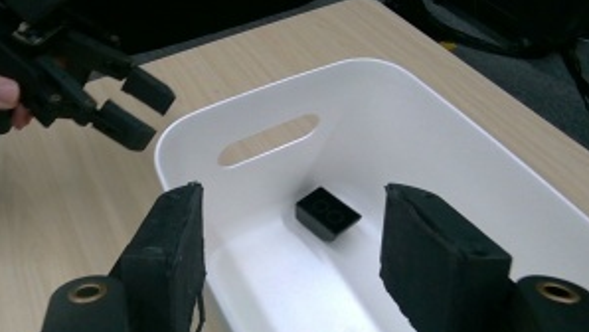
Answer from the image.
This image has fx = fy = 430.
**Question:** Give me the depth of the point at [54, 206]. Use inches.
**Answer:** 14.8 inches.

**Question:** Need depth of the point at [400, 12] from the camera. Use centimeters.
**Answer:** 166.9 centimeters.

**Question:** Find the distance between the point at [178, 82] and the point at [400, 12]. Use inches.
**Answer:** 53.8 inches.

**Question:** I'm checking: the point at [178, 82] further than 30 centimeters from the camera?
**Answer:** Yes.

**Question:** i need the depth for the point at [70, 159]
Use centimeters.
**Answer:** 41.2 centimeters.

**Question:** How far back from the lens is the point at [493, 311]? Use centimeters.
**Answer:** 7.3 centimeters.

